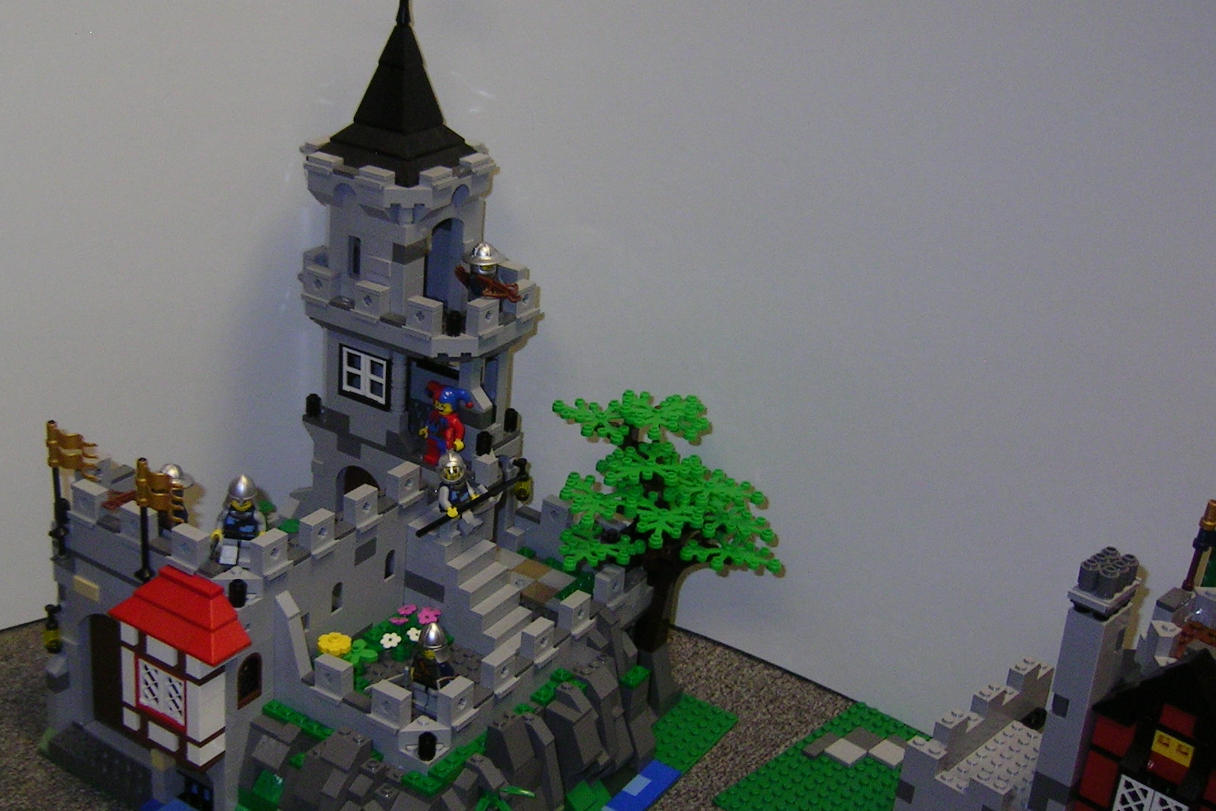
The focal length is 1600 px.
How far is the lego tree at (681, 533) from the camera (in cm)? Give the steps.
Opposite edges: (553, 405), (674, 606)
Physical size ≈ 12.1 cm
Apparent size = √((674 − 553)² + (606 − 405)²) = 235 px
Distance = focal length × physical size / apparent size = 1600 × 12.1 / 235 = 82.4 cm
